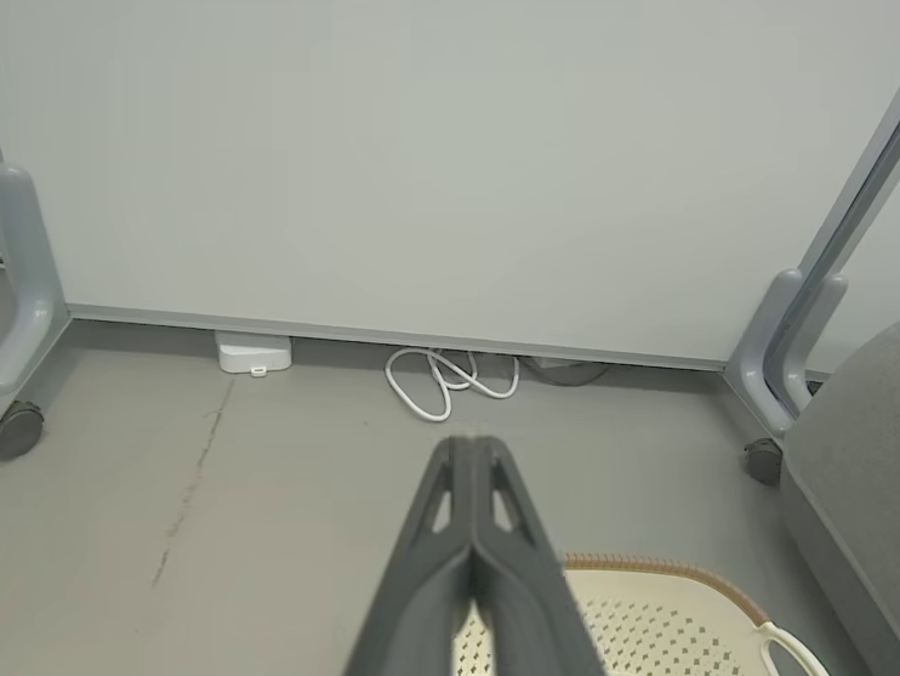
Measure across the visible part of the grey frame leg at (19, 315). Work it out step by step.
Real span ≈ 24.1 cm
Edges: (5, 413), (37, 194)
Apparent span = √((37 − 5)² + (413 − 194)²) = 221 px
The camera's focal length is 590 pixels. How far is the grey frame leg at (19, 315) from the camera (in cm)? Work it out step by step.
Distance from the camera = focal length × real span / apparent span = 590 × 24.1 / 221 = 64.3 cm
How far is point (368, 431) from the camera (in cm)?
75.6
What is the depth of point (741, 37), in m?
0.611
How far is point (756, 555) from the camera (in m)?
0.730
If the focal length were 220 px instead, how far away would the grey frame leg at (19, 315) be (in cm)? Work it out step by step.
Distance from the camera = focal length × real span / apparent span = 220 × 24.1 / 221 = 24.0 cm
